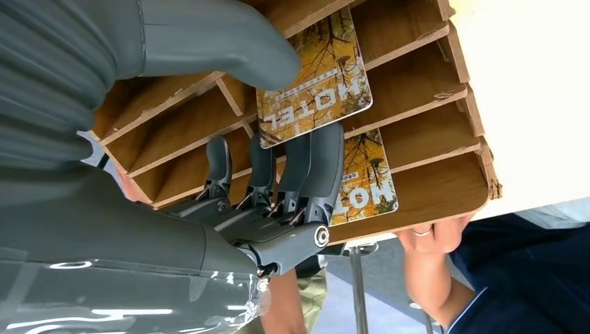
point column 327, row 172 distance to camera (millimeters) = 140
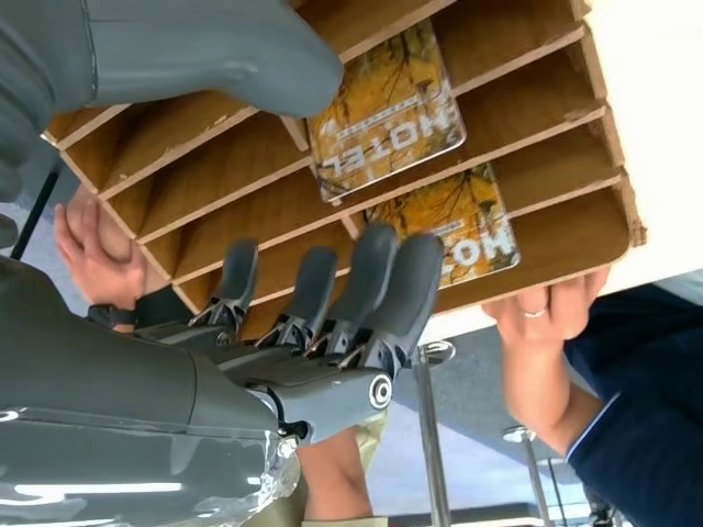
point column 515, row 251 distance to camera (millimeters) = 189
